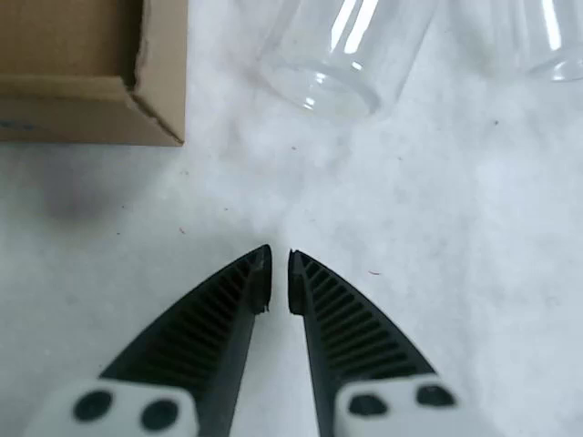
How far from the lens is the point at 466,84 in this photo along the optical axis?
158mm

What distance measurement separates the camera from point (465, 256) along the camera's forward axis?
15.4 cm

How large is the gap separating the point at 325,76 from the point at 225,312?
0.097 m

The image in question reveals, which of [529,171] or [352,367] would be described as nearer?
[352,367]

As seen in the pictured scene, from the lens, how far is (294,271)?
125 millimetres

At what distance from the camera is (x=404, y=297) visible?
0.153 metres

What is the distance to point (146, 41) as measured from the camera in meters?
0.094

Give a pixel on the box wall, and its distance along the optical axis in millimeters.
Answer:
[92, 82], 89 millimeters

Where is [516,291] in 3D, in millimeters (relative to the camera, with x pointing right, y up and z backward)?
(85, -29, -154)

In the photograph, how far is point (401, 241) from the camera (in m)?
0.154

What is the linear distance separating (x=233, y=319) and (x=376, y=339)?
35mm

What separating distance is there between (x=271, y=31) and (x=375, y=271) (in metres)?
0.099

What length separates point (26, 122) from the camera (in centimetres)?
11.9

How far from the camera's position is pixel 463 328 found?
0.152 meters

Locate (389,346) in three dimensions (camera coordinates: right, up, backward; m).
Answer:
(0.023, -0.030, -0.093)

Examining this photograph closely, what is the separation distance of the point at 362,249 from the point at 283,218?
0.031 m

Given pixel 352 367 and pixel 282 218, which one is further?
pixel 282 218
